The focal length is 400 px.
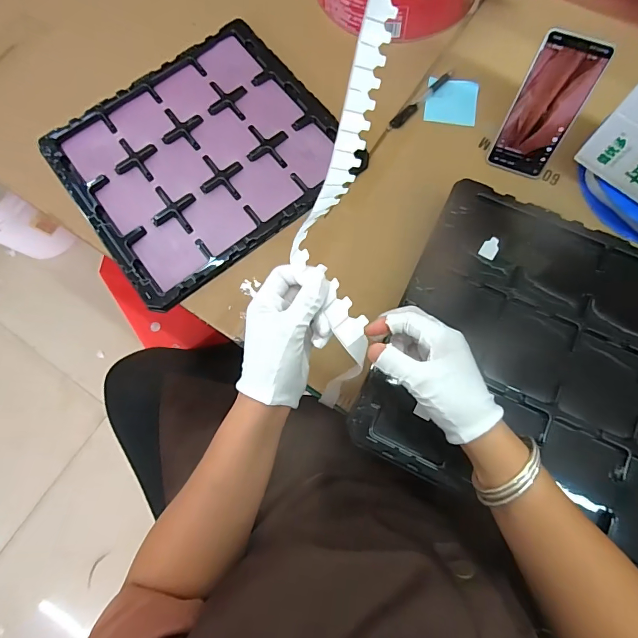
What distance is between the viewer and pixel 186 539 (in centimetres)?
34.4

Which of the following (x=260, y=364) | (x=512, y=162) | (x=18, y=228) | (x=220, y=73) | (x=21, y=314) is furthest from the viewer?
(x=21, y=314)

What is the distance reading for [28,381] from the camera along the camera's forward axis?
1388mm

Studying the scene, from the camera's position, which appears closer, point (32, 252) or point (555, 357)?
point (555, 357)

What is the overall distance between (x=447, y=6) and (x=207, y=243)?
507 millimetres

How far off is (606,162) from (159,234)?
0.594 metres

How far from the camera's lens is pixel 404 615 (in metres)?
0.274

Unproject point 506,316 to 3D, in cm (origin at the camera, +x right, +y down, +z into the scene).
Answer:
(21.3, -0.4, 44.5)

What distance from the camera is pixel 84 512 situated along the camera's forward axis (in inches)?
49.47

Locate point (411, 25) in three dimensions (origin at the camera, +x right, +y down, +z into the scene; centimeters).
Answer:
(14.1, -44.9, 59.6)

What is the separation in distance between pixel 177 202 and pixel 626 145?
57.3cm

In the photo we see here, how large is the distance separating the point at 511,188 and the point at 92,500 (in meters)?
1.419

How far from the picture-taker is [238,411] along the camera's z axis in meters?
0.351

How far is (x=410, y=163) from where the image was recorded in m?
0.578

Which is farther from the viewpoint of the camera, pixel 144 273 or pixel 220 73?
pixel 220 73

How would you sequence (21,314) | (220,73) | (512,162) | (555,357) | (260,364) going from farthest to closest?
(21,314) → (220,73) → (512,162) → (555,357) → (260,364)

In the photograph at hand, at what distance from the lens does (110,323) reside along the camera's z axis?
140.1 cm

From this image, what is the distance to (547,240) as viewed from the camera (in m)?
0.464

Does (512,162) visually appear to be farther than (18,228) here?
No

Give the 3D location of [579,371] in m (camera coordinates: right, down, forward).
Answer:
(0.280, 0.056, 0.423)

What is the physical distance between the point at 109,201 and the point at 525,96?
1.902ft

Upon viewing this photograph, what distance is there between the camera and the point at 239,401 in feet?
1.156

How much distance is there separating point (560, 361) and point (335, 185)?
0.306 metres
